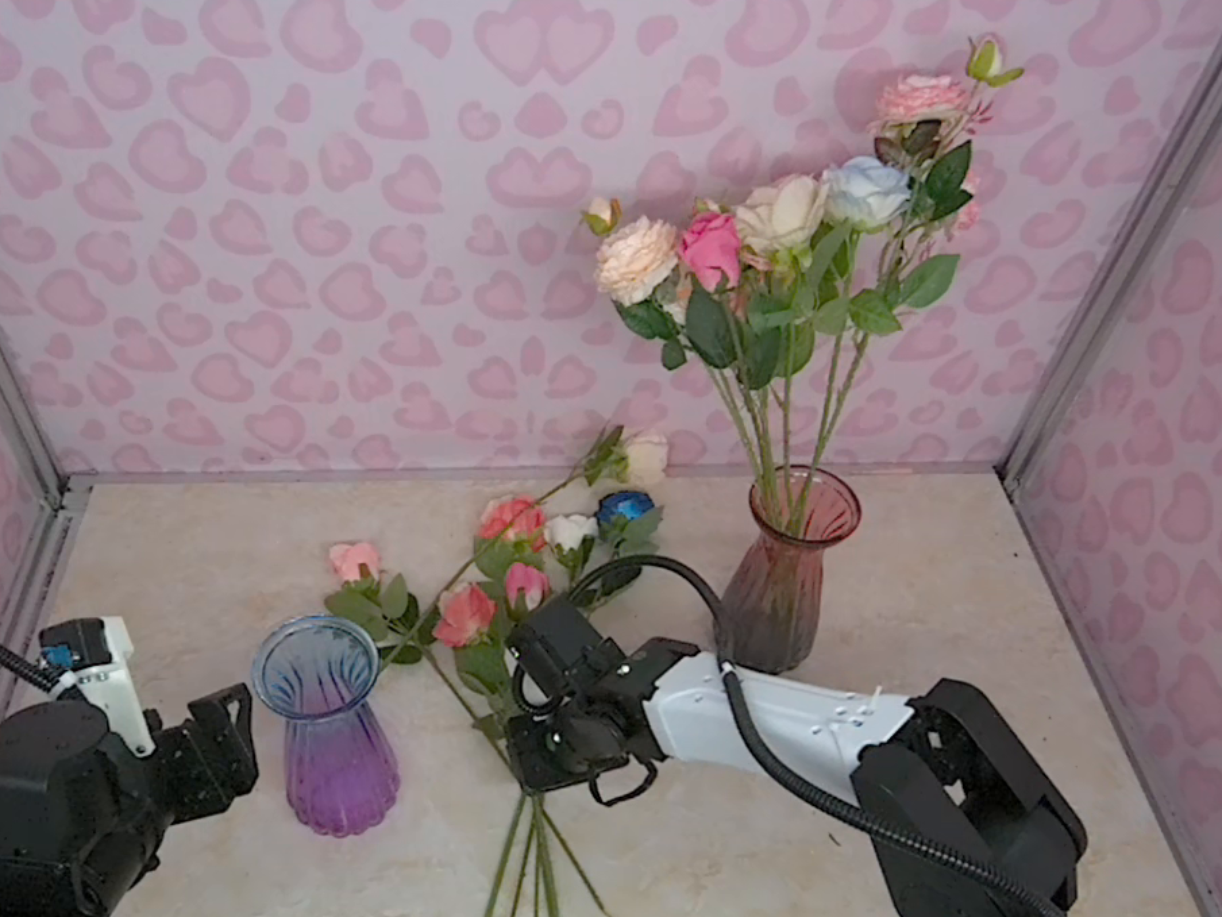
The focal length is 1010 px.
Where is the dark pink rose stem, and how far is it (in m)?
(710, 250), 0.774 m
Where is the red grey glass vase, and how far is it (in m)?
(768, 601), 0.986 m
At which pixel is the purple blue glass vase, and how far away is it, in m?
(316, 671), 0.850 m
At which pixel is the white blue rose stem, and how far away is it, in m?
(874, 196), 0.799 m
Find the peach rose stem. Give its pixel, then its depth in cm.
(636, 258), 78.9 cm
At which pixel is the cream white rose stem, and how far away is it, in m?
(779, 216), 0.795 m
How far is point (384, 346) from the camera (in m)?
1.132
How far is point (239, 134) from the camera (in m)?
0.951
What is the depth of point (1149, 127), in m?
0.940
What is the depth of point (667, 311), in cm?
83.5
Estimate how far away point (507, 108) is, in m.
0.936
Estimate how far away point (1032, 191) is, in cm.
98.5
